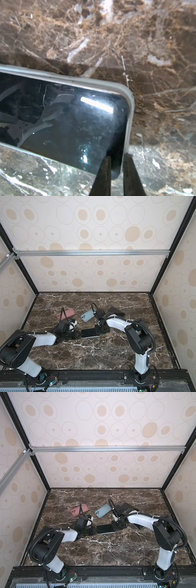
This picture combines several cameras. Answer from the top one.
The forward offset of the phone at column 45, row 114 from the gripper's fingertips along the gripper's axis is 2.3 cm.
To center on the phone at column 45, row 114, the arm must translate left.
